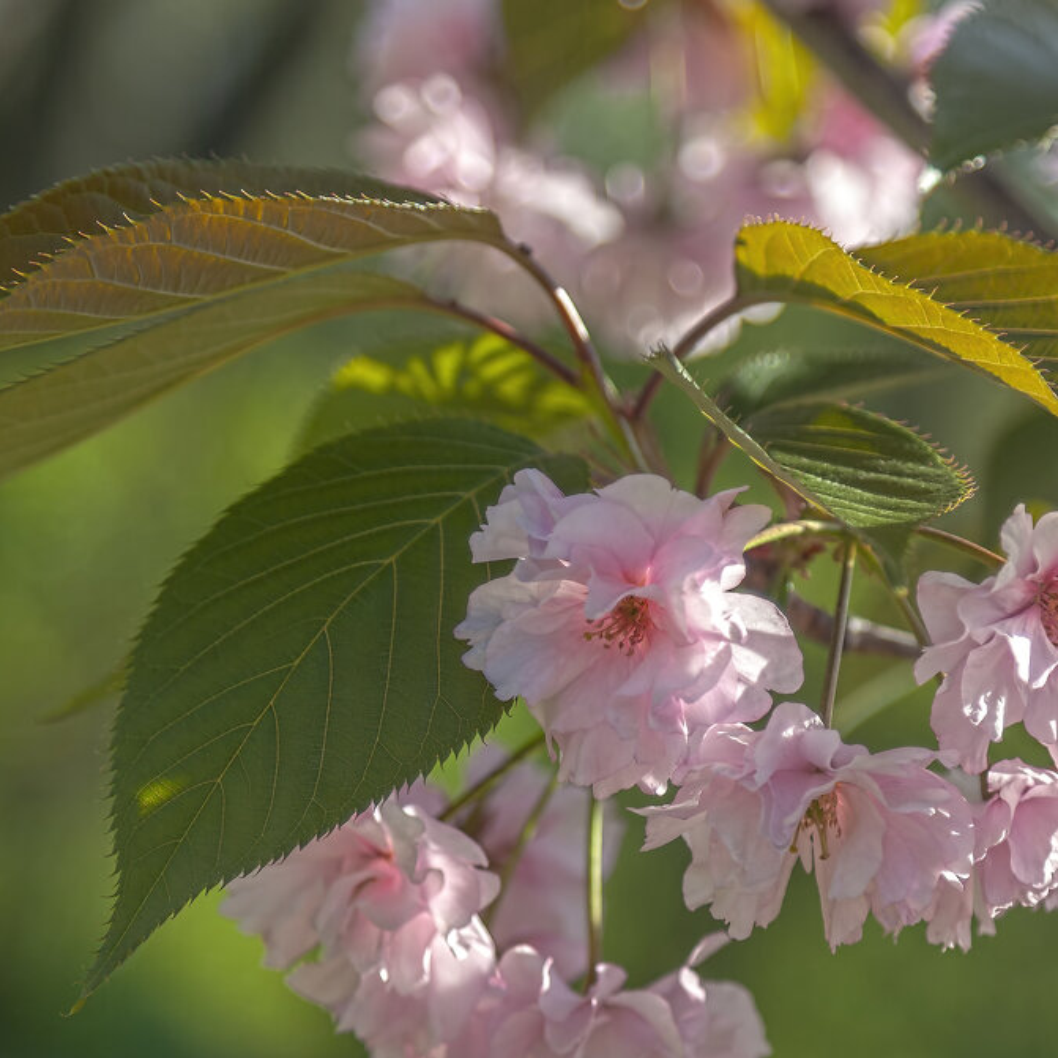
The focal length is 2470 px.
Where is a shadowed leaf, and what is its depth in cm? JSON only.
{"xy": [303, 659], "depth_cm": 32.1}
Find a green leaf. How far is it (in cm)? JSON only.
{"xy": [142, 254], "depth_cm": 30.4}
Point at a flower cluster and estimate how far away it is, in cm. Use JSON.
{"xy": [745, 797], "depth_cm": 31.1}
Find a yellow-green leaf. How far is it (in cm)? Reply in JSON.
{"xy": [1038, 342], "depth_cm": 31.4}
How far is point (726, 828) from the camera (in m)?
0.309
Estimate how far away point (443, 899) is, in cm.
34.8
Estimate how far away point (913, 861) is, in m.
0.314
